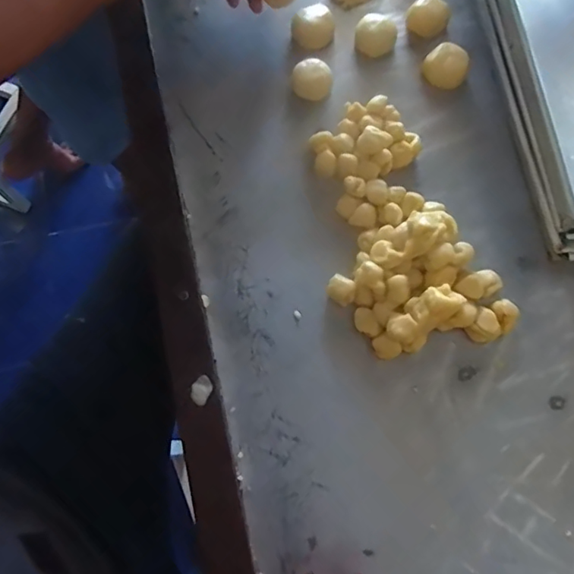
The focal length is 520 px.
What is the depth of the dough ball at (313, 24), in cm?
50.4
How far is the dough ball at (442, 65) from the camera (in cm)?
49.0
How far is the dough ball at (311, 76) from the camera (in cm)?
48.6
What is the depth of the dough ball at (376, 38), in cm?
49.9
